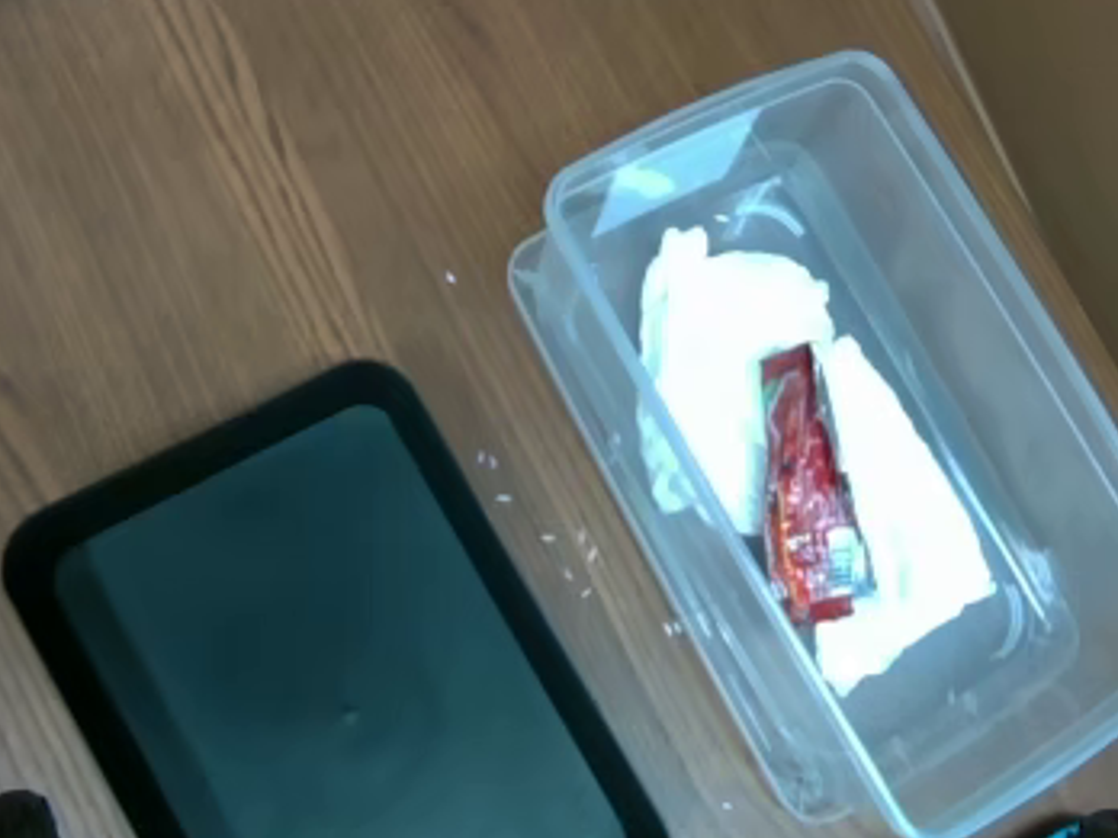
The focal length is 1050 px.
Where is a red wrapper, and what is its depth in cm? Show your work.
Pixel: (817, 563)
Edges: (764, 363), (833, 617)
Size in the image = √((833 − 764)² + (617 − 363)²) = 263 px
True size ≈ 12.8 cm
Distance = focal length × true size ÷ size in the image = 1050 × 12.8 ÷ 263 = 51.1 cm
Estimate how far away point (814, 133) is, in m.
0.527
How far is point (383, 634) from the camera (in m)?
0.476
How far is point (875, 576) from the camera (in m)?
0.513
